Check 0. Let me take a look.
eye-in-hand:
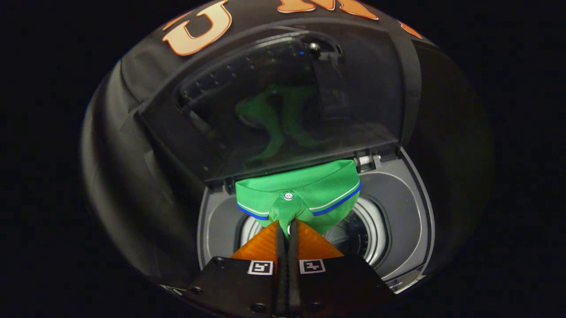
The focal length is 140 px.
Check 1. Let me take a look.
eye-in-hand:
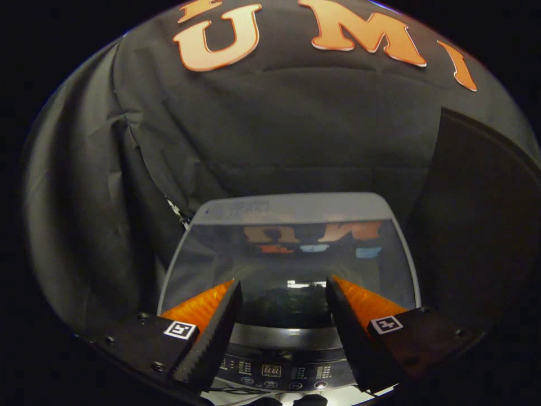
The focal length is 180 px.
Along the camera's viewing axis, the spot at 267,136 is 0.551 m out.
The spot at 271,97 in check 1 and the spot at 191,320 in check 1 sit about 0.582 m from each other.
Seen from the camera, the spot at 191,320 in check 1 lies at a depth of 0.079 m.
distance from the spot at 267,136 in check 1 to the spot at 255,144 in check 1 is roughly 0.056 m
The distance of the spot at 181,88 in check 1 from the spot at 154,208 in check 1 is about 0.579 m.
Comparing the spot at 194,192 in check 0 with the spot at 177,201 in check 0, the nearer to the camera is the spot at 177,201 in check 0.
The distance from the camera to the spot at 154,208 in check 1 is 0.690 m.
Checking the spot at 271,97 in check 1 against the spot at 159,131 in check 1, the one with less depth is the spot at 271,97 in check 1.
